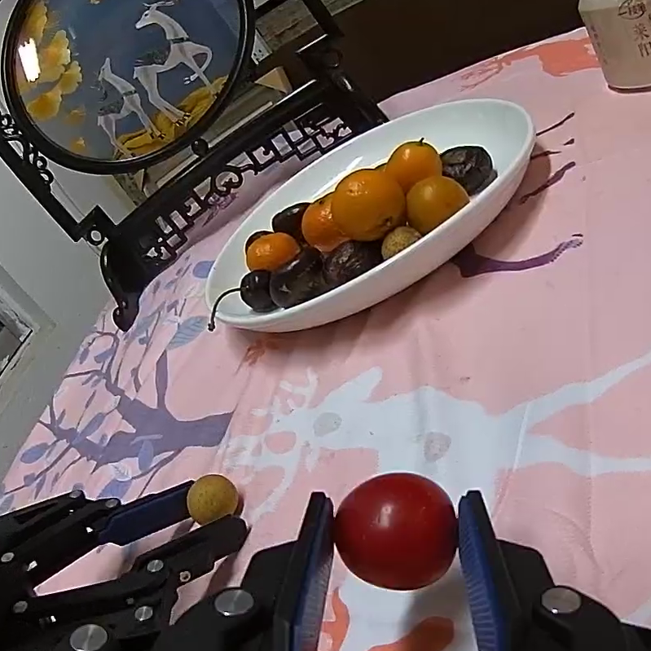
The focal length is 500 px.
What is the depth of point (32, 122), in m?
0.408
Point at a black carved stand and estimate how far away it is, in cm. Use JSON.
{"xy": [138, 45], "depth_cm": 40.0}
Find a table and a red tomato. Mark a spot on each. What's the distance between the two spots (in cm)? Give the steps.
Table: pixel (624, 202), depth ~ 23.2 cm
Red tomato: pixel (396, 530), depth ~ 11.3 cm
Offset across the image ~ 17.4 cm
Depth offset = 23.2 - 11.3 = 11.9 cm
Total distance = sqrt(offset across the image**2 + depth offset**2) = sqrt(17.4**2 + 11.9**2) = 21.1 cm
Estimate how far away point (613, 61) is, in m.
0.304
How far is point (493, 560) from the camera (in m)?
0.090
